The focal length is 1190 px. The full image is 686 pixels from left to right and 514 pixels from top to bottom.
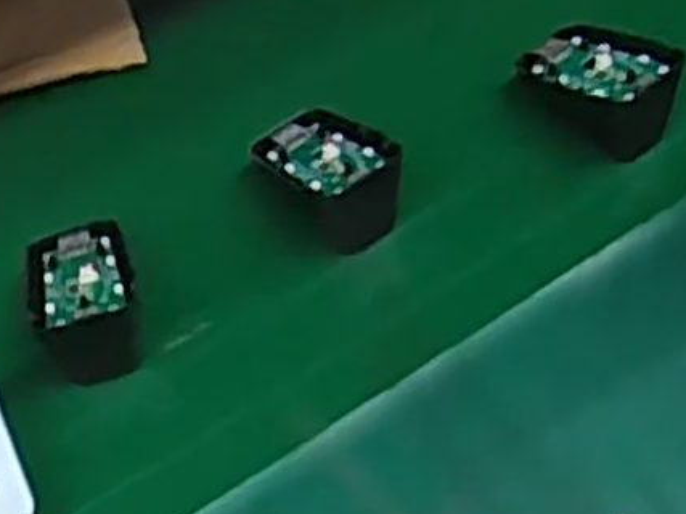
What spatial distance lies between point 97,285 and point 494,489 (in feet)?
0.572

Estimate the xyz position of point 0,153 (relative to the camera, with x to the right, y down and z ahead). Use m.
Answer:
(-0.165, -0.050, 0.568)

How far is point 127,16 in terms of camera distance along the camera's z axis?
2.006ft

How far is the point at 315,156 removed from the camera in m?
0.514

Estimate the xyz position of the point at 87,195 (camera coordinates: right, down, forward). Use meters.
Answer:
(-0.117, -0.028, 0.540)

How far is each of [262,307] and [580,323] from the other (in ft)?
0.421

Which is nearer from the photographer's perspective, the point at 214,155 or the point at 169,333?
the point at 169,333

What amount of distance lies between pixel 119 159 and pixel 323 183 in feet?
0.372

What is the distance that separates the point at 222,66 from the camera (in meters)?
0.578

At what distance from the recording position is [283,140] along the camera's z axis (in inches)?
20.75

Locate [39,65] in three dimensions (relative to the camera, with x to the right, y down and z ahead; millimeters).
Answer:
(-154, -97, 598)

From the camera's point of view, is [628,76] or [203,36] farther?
[203,36]

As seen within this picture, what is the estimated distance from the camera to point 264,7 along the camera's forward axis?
0.600 meters

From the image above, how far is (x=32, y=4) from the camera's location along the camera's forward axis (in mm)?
615

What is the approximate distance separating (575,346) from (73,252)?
0.206 metres

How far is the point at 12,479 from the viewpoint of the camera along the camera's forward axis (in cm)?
42.5

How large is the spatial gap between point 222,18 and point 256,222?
0.137m

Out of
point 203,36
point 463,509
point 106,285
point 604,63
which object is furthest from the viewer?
point 203,36

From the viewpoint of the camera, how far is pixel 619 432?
0.443m

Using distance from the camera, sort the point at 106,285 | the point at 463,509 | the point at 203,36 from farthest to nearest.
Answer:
the point at 203,36 → the point at 106,285 → the point at 463,509

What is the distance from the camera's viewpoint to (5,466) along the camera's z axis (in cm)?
42.7

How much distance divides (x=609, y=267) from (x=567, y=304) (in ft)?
0.079
